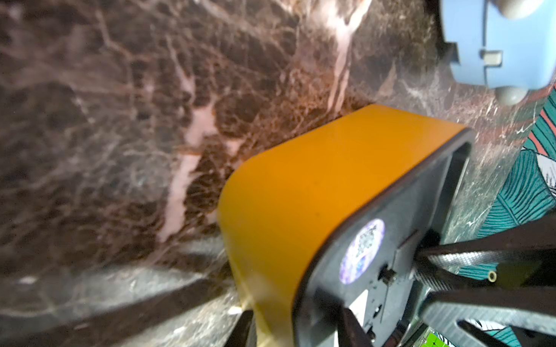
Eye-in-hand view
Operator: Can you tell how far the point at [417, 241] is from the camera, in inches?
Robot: about 4.7 in
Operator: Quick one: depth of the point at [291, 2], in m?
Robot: about 0.074 m
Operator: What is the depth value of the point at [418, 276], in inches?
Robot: about 5.2 in
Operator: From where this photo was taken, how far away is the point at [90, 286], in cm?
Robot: about 7.0 cm
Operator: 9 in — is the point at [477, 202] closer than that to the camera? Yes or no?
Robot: no
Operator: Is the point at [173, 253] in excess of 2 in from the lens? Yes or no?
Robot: yes
